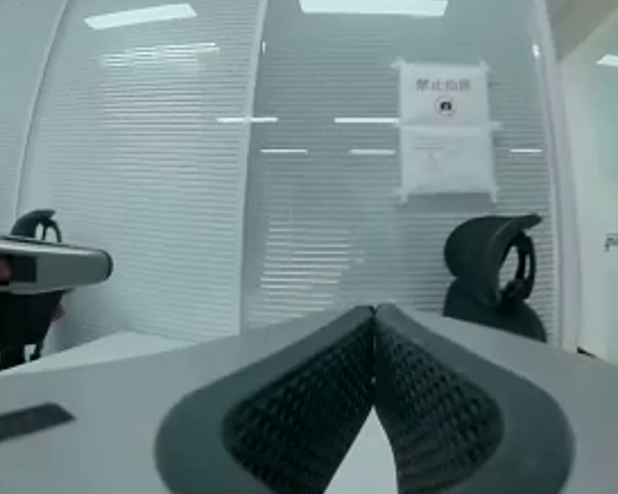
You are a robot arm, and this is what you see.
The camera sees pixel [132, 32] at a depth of 120.4 centimetres.
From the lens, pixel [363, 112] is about 104.7 centimetres away.
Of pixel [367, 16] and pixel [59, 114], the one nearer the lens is pixel [367, 16].
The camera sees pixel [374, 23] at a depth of 101.4 centimetres.
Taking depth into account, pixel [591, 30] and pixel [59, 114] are 226.3 centimetres apart.
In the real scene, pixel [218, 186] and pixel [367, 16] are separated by 79.7 centimetres, point to point.
